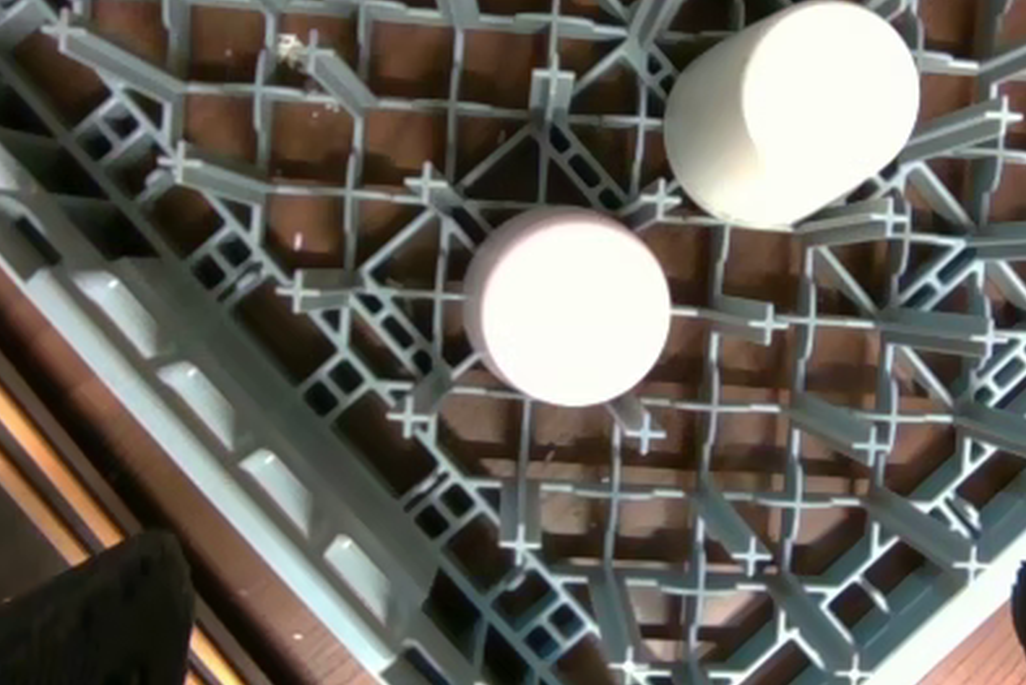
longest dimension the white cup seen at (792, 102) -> I make the white cup seen at (792, 102) about 9.0 centimetres.
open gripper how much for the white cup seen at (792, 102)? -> 6.1 centimetres wide.
